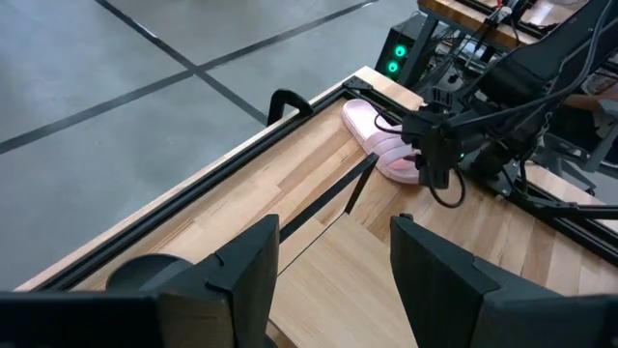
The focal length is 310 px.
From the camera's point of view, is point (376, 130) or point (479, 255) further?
point (376, 130)

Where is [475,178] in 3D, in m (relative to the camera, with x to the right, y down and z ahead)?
(0.353, 0.003, 0.666)

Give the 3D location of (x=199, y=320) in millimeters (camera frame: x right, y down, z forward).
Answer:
(-17, 22, 49)

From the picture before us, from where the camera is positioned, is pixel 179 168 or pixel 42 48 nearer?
pixel 179 168

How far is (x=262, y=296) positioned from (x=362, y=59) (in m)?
2.948

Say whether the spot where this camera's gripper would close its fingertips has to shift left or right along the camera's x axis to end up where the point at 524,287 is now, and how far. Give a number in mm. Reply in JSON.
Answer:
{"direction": "right", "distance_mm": 31}

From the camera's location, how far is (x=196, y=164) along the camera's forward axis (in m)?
1.675

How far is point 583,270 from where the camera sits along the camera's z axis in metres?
0.580

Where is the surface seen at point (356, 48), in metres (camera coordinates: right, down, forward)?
(0.427, -1.189, 2.901)

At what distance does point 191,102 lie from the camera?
1985 millimetres

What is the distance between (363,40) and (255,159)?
2847 millimetres

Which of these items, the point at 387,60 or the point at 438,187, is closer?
the point at 438,187

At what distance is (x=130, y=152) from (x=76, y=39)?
3.976 feet

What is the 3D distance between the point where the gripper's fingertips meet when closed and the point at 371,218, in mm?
465

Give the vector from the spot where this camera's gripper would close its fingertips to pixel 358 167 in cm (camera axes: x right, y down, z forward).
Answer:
(4.7, -3.0, 26.3)

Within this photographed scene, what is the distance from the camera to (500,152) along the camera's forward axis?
2.065 ft

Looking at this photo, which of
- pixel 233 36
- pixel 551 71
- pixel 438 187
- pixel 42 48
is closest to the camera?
pixel 551 71

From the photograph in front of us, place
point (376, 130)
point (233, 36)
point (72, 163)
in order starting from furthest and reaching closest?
point (233, 36), point (72, 163), point (376, 130)

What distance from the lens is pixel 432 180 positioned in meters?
0.525

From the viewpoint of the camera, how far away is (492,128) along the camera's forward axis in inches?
17.30

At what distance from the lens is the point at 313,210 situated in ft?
1.052

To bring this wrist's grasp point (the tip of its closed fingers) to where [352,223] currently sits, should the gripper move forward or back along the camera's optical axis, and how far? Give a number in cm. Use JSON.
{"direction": "forward", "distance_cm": 37.9}

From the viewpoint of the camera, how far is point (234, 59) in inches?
94.16

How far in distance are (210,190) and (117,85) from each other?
188.7 centimetres

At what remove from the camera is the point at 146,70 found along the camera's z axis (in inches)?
83.19

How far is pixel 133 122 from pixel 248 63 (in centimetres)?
98.8

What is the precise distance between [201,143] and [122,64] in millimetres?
936
